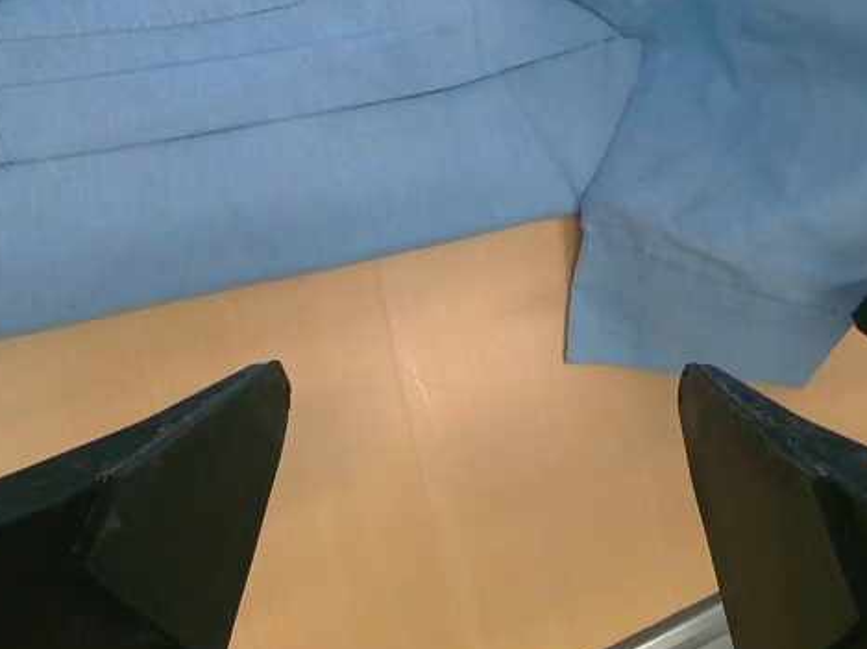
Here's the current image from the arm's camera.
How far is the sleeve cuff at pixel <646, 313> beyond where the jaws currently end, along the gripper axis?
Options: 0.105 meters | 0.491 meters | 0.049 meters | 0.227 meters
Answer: 0.105 meters
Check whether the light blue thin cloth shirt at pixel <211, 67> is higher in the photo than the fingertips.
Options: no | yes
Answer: yes
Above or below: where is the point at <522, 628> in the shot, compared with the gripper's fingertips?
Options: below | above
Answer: below
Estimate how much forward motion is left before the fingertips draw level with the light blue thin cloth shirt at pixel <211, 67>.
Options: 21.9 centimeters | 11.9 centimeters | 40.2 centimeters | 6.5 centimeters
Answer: 11.9 centimeters
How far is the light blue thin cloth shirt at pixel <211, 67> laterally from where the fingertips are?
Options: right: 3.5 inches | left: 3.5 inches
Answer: left: 3.5 inches
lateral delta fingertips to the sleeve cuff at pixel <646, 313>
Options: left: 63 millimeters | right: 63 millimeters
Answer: right: 63 millimeters
